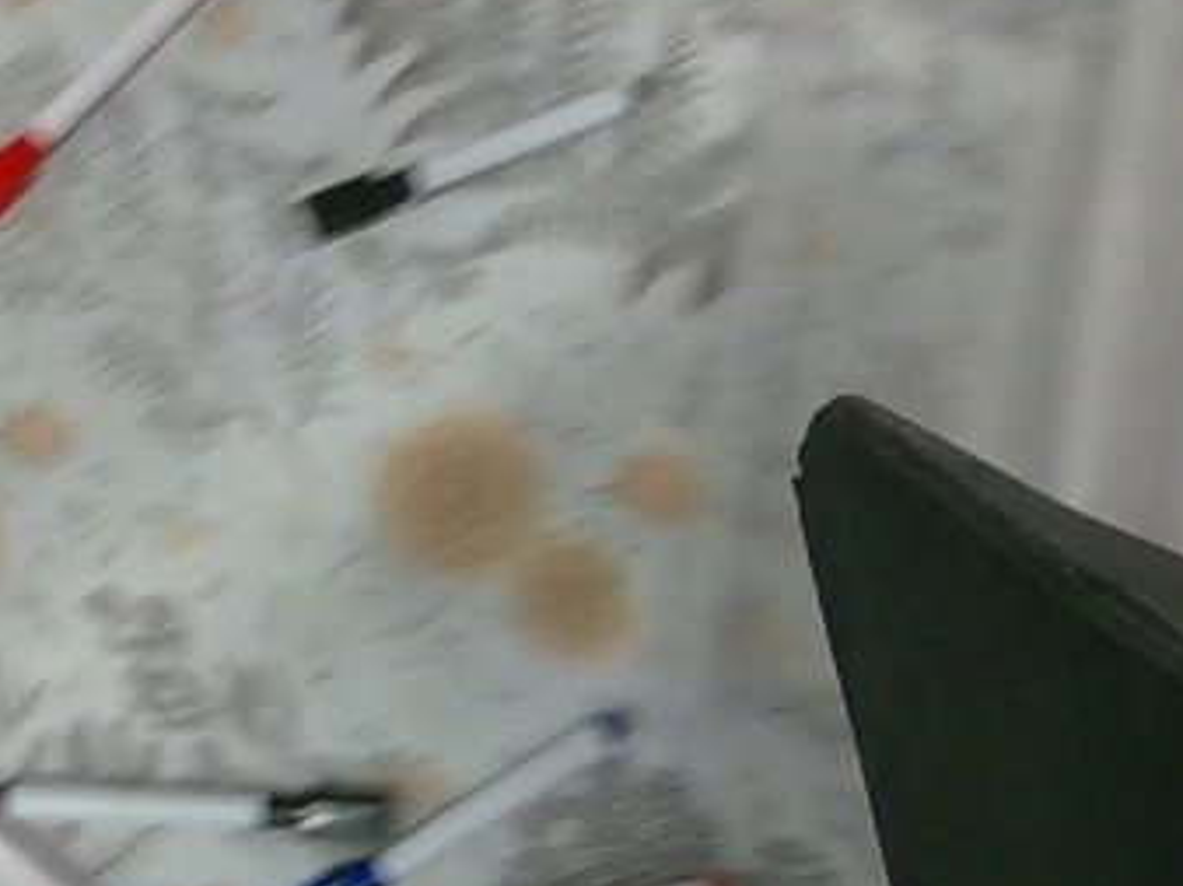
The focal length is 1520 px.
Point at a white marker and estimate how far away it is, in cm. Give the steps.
Pixel: (376, 194)
Endpoints: (311, 220), (634, 85)
Apparent size = sqrt((634 - 311)^2 + (220 - 85)^2) = 350 px
Real size: about 10.1 cm
Depth = focal length * real size / apparent size = 1520 * 10.1 / 350 = 43.9 cm
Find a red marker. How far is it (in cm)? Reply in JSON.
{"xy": [5, 169], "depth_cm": 43.5}
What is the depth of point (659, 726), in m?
0.40
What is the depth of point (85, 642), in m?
0.41
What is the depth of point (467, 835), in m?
0.39
